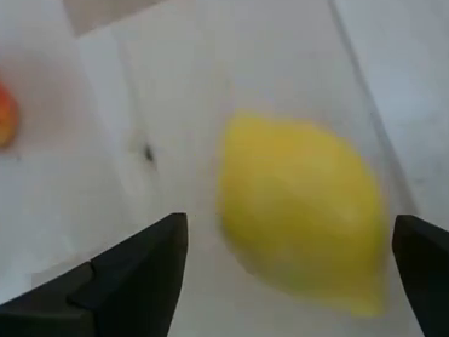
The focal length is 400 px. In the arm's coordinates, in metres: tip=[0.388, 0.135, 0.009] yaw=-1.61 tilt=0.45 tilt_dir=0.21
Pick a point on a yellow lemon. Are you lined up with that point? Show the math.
Yellow lemon: at (303, 212)
Where the gripper would land: (292, 228)
Offset right in the picture ≈ 0.003 m
Offset up in the picture ≈ 0.005 m
Picture right, in the arm's axes = (cos(yaw), sin(yaw)) = (cos(-1.61), sin(-1.61)) = (-0.039, -0.999)
Picture up, in the arm's axes = (-sin(yaw), cos(yaw)) = (0.999, -0.039)
Move = offset right · picture right + offset up · picture up = 0.003 · (-0.039, -0.999) + 0.005 · (0.999, -0.039) = (0.005, -0.003) m
New position = tip + move = (0.388, 0.135) + (0.005, -0.003) = (0.393, 0.132) m
Length of the move = √(0.005² + (-0.003)²) = 0.006 m
Lined up (within 0.02 m)? 0.006 < 0.02, so yes
